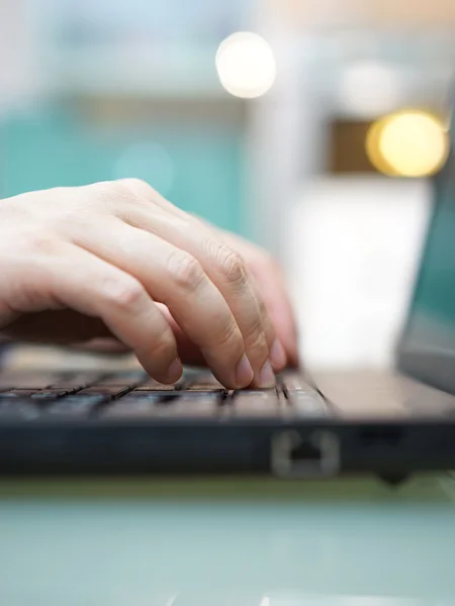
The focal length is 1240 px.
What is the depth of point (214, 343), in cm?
37.6
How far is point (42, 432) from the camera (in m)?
0.330
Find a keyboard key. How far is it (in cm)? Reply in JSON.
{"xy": [164, 407], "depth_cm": 34.8}
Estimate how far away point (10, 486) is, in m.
0.345
